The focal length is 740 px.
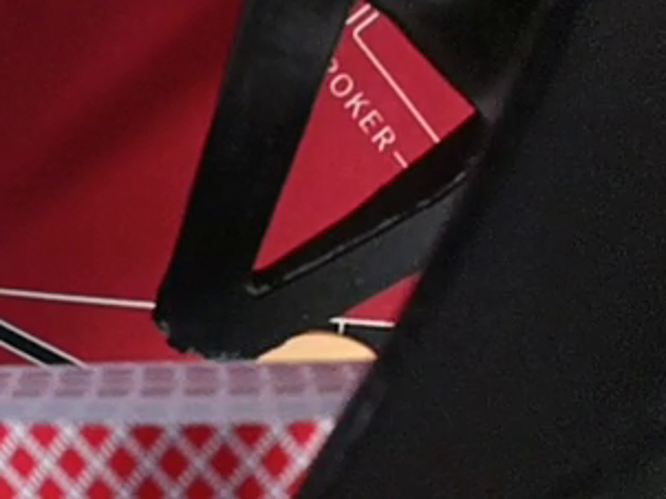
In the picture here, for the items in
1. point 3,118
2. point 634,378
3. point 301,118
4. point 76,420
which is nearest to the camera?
point 634,378

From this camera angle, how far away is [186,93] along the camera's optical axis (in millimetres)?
171

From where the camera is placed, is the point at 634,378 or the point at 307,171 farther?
the point at 307,171

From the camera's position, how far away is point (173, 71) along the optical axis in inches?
6.68

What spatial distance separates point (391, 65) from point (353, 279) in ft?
0.27

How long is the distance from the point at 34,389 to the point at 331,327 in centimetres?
13.1

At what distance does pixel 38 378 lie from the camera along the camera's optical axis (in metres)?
0.06

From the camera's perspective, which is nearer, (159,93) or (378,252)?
(378,252)

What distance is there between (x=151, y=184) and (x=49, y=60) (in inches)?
1.53

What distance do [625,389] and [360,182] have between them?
0.521 ft

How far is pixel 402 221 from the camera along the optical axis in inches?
4.43

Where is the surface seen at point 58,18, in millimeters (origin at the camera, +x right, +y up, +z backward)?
(-64, 55, -163)

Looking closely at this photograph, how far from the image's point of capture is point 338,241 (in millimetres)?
114

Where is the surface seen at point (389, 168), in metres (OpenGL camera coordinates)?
(0.014, 0.020, -0.183)

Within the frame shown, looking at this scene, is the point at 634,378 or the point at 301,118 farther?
the point at 301,118

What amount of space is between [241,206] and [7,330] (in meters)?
0.10

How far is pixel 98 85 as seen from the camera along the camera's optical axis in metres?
0.17

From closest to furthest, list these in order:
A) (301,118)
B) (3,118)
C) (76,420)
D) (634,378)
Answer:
(634,378)
(76,420)
(301,118)
(3,118)

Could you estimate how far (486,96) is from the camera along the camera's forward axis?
108 millimetres

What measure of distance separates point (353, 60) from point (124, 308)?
0.08 m

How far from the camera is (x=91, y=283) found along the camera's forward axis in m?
0.17

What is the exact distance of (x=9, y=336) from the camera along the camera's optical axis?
0.567 feet

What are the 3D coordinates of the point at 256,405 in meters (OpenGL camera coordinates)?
(-0.006, -0.012, -0.057)
